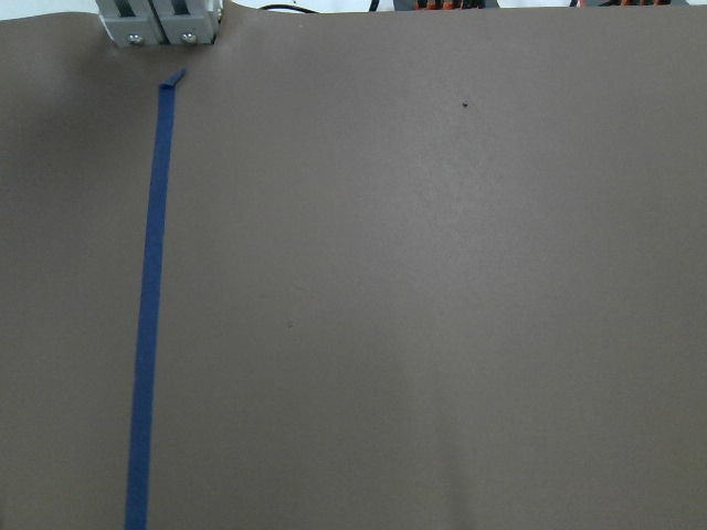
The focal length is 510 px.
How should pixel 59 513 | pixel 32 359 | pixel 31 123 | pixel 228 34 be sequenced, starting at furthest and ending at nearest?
pixel 228 34 → pixel 31 123 → pixel 32 359 → pixel 59 513

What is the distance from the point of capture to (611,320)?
27.7cm

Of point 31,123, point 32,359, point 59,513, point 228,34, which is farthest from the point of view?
point 228,34

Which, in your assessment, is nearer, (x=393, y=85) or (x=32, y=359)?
(x=32, y=359)

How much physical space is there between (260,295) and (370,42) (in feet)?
0.62

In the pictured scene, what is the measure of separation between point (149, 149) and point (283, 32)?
120 mm

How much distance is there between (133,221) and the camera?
11.44 inches

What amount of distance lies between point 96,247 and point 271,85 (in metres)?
0.14

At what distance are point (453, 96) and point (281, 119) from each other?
0.11 meters

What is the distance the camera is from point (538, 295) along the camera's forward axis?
28.1 centimetres

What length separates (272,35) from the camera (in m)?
0.34

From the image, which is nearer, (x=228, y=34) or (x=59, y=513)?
(x=59, y=513)

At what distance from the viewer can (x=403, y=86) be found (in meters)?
0.33

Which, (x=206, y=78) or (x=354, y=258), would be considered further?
(x=206, y=78)

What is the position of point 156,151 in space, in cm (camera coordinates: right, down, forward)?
(-11.9, -6.7, 30.7)

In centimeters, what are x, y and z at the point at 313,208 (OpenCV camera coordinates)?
(-2.4, -3.2, 29.7)

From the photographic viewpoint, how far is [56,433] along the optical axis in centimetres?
24.8

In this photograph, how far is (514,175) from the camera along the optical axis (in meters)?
0.31

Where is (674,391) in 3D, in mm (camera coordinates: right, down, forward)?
(166, 66, 264)

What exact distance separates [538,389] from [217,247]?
0.19 m

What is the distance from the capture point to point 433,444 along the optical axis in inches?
9.85

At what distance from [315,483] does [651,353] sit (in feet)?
0.61

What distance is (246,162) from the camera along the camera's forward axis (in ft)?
1.00
